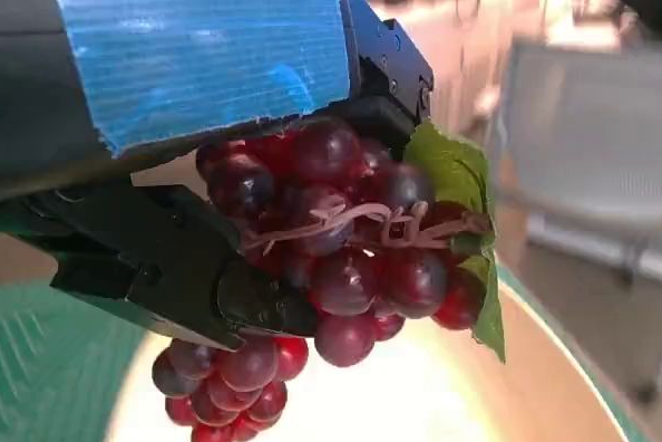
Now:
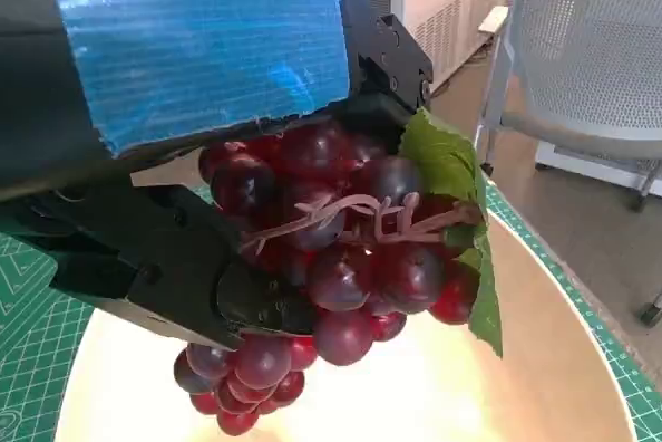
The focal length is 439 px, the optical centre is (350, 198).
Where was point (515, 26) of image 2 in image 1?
[507, 110]
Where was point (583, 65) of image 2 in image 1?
[570, 144]
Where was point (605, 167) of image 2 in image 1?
[594, 243]
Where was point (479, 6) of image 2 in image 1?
[470, 88]
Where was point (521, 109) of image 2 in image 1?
[513, 183]
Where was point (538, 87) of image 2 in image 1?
[529, 163]
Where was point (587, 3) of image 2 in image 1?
[572, 89]
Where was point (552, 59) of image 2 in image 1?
[541, 138]
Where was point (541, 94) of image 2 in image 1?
[531, 169]
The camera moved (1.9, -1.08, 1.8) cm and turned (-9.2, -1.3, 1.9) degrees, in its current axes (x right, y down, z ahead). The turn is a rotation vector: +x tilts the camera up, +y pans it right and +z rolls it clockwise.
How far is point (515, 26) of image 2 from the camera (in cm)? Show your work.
Same point in image 1: (507, 110)
Lens distortion: small
Without the rotation = (507, 110) rotated by (9.2, 1.3, -1.9) degrees = (522, 27)
Disparity in x = 522 − 515 = 7 px, too small to triangulate
Depth ≈ 88.1 cm
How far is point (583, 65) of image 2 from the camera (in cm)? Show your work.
Same point in image 1: (570, 144)
Lens distortion: small
Without the rotation = (570, 144) rotated by (9.2, 1.3, -1.9) degrees = (587, 61)
Disparity in x = 587 − 583 = 4 px, too small to triangulate
Depth ≈ 86.1 cm
